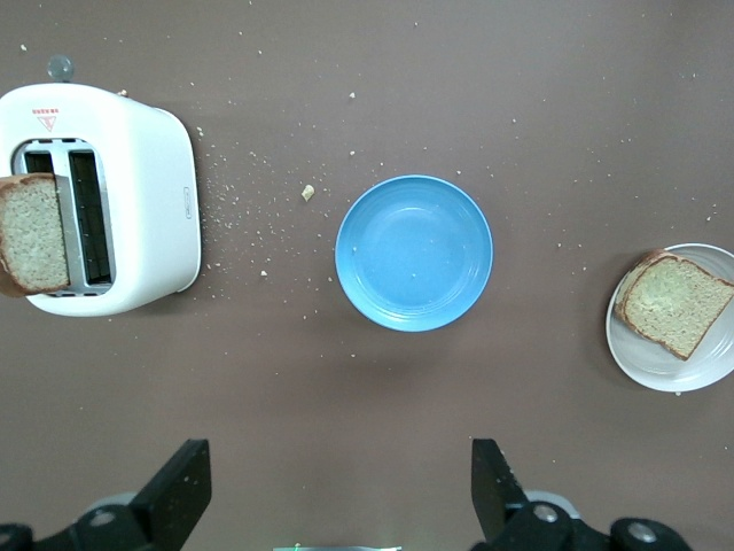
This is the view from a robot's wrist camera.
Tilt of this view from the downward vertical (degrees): 10
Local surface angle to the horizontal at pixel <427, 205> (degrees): 12
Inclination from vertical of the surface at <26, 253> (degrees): 0
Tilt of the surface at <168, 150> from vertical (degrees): 0
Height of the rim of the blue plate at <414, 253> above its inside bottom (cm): 1.7
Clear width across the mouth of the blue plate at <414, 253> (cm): 18.5
